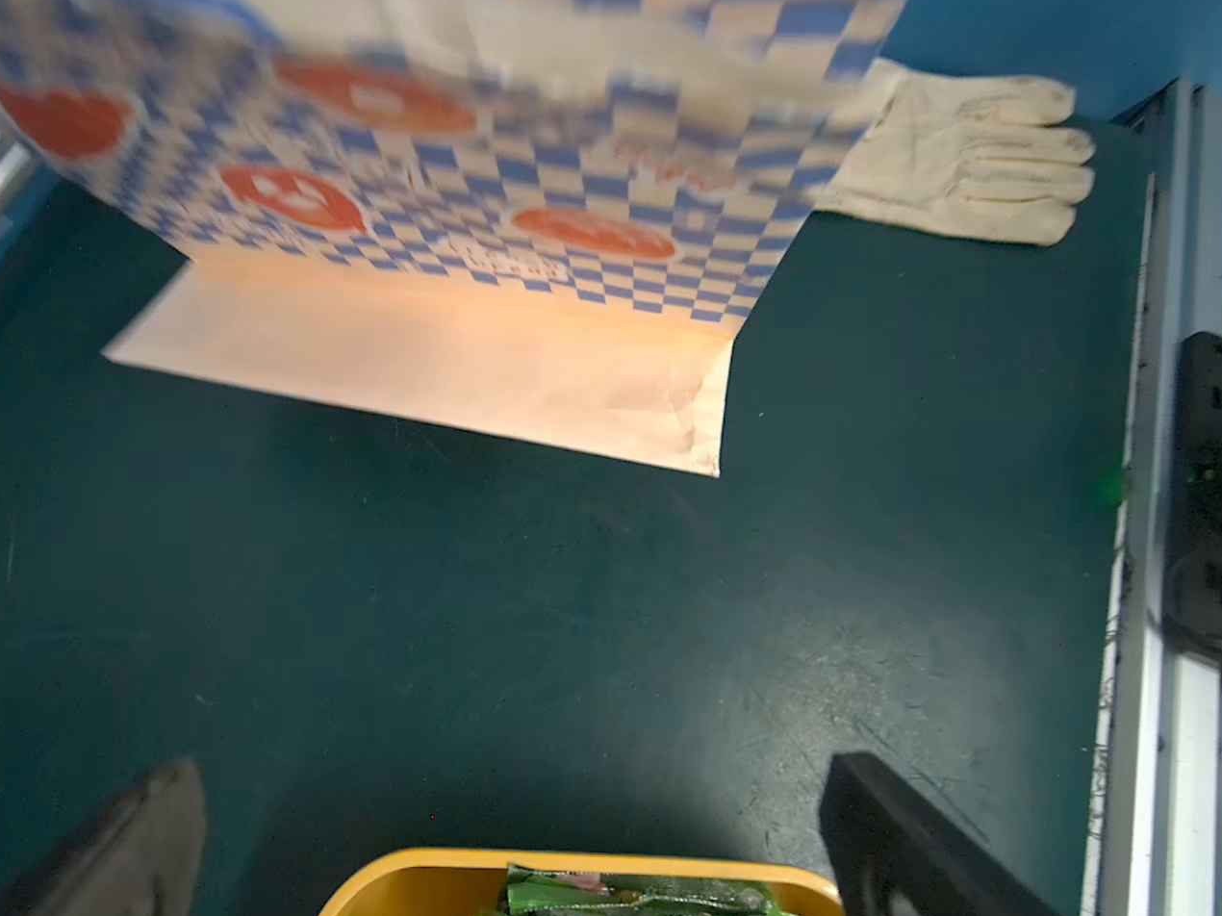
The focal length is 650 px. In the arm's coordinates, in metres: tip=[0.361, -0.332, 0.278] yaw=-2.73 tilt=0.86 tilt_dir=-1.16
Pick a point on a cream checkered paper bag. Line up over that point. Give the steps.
Cream checkered paper bag: pixel (486, 156)
Going straight down, the gripper lands at: (519, 692)
Gap right in the picture ≈ -0.010 m
Gap up in the picture ≈ 0.137 m
Picture right, in the arm's axes = (cos(yaw), sin(yaw)) = (cos(-2.73), sin(-2.73)) = (-0.916, -0.400)
Picture up, in the arm's axes = (-sin(yaw), cos(yaw)) = (0.400, -0.916)
Move = gap right × picture right + gap up × picture up = -0.010 × (-0.916, -0.400) + 0.137 × (0.400, -0.916) = (0.064, -0.121) m
Goal = tip + move = (0.361, -0.332) + (0.064, -0.121) = (0.425, -0.453) m
Distance to move = √(0.064² + (-0.121)²) = 0.137 m
Lined up to begin with (within 0.02 m)? 0.137 ≥ 0.02, so no
